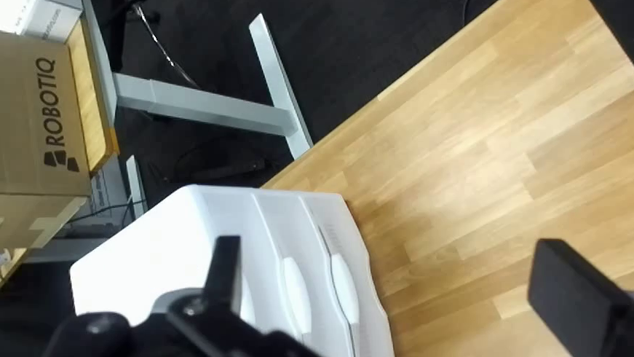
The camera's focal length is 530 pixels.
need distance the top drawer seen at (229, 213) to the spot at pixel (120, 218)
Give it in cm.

Around 226.0 centimetres, point to point.

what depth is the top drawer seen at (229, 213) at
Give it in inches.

Approximately 22.4 inches.

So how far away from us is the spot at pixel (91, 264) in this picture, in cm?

About 72.7 centimetres from the camera.

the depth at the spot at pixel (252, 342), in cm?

Its depth is about 9.6 centimetres.

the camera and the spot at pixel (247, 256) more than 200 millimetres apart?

yes

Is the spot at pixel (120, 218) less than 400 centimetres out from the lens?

yes

